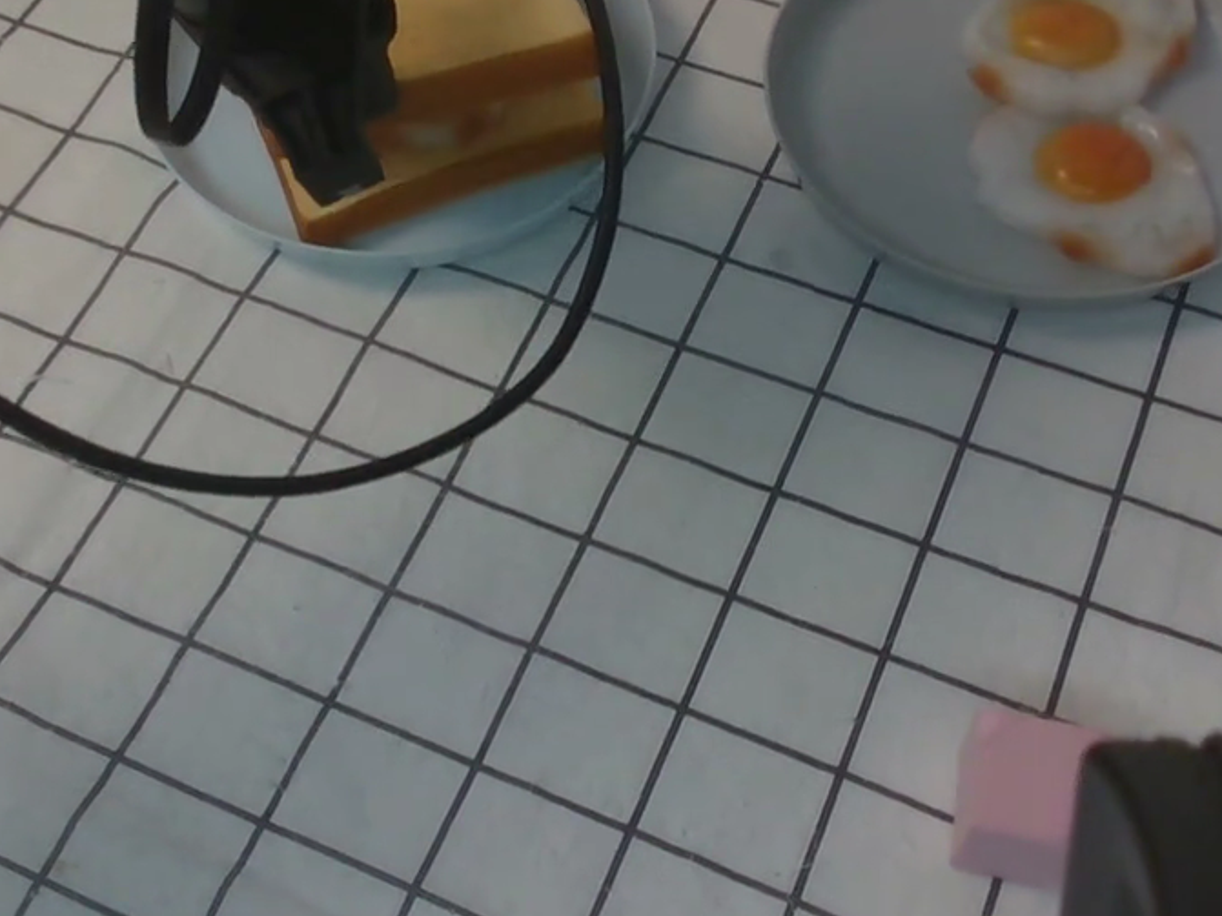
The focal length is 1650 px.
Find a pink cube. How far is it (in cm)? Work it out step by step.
Pixel: (1024, 751)
Opposite edges: (998, 877), (1038, 718)
Apparent size = √((1038 − 998)² + (877 − 718)²) = 164 px
Actual size ≈ 4.4 cm
Distance from the camera = focal length × actual size ÷ apparent size = 1650 × 4.4 ÷ 164 = 44.3 cm
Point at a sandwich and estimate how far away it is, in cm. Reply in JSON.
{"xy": [498, 119], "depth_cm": 56.5}
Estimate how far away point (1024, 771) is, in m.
0.430
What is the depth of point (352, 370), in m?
0.549
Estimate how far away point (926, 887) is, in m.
0.452
